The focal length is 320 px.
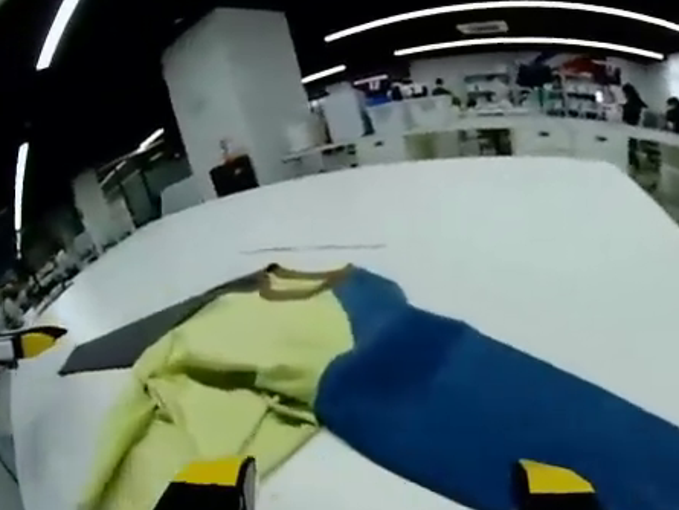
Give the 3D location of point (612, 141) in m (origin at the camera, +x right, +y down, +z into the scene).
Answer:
(1.688, -0.846, 1.447)

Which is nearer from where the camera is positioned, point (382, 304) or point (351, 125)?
point (382, 304)

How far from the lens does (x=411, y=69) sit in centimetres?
543.9

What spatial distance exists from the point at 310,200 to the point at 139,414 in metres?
0.640

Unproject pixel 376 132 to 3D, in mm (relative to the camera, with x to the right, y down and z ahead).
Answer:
(257, -954, 2361)

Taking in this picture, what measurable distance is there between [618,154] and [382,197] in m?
1.924

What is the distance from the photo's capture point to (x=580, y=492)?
0.055m

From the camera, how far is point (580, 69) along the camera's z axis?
11.072ft

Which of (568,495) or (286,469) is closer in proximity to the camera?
(568,495)

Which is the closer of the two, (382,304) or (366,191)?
(382,304)

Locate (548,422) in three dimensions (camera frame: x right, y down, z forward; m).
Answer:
(0.121, 0.093, 0.141)

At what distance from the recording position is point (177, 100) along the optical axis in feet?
9.289

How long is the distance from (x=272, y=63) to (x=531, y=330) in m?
3.468

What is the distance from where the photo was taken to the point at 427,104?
6.947ft

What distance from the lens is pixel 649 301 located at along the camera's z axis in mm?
195

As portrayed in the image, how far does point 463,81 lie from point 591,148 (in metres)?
4.476

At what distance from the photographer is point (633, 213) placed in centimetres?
35.6

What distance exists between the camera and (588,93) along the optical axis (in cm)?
341.4

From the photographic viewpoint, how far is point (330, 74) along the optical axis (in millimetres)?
5102

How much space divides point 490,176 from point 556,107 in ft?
16.102

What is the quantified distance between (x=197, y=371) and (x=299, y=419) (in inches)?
5.23

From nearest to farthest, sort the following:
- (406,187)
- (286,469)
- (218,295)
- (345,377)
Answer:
(286,469)
(345,377)
(218,295)
(406,187)

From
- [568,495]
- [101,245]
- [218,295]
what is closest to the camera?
[568,495]
